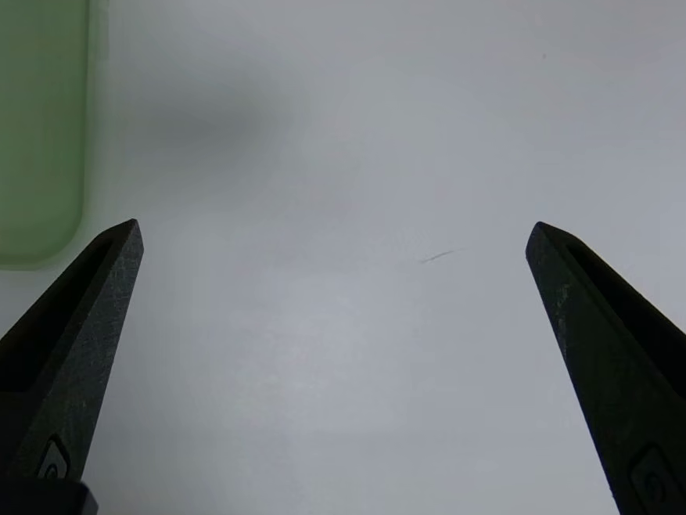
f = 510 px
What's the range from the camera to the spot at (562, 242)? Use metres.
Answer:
0.114 m.
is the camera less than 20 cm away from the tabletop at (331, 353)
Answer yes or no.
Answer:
No.
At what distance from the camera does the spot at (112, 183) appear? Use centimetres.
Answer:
25.8 cm.
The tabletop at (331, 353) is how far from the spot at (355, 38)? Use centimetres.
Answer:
17.9 cm.
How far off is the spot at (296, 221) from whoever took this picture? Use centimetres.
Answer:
28.6 cm.
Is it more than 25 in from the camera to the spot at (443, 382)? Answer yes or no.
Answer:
No.
